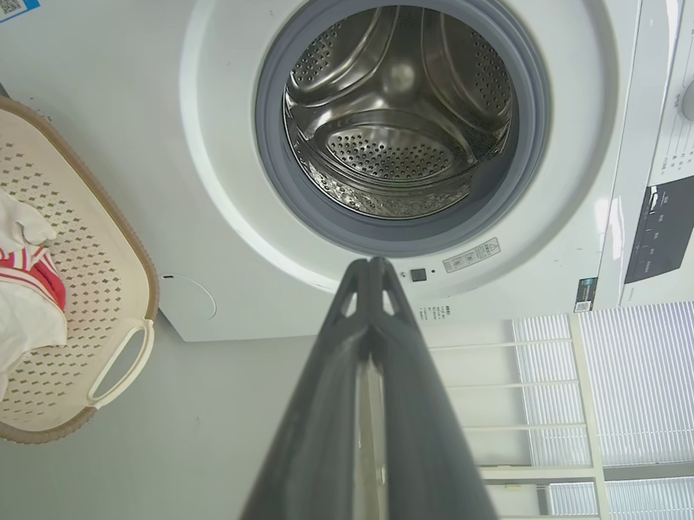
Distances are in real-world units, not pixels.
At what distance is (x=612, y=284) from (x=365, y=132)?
409mm

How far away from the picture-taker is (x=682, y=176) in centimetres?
39.2

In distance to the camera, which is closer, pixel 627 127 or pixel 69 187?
pixel 627 127

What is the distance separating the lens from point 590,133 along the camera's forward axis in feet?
1.224

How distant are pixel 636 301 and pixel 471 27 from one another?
46.0cm

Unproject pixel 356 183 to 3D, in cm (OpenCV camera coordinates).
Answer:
(1.3, -10.7, 50.6)

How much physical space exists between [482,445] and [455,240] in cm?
149.6

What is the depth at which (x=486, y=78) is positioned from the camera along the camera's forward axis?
0.379 metres

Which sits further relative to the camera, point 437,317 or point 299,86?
point 437,317

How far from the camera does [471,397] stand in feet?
5.555

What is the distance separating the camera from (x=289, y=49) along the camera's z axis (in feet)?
1.281

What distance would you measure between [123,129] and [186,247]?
7.10 inches

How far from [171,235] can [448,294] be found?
42.1 cm

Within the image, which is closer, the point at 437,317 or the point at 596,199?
the point at 596,199

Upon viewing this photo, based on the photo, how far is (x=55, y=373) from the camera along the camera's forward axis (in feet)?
1.448

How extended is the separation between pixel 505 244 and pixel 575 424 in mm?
1416

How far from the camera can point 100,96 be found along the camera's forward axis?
0.434 meters

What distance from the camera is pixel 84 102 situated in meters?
0.441

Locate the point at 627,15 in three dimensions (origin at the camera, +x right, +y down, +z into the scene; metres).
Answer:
(0.258, -0.227, 0.297)

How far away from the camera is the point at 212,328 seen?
0.680 m

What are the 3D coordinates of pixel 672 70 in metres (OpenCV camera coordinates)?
(0.326, -0.191, 0.320)
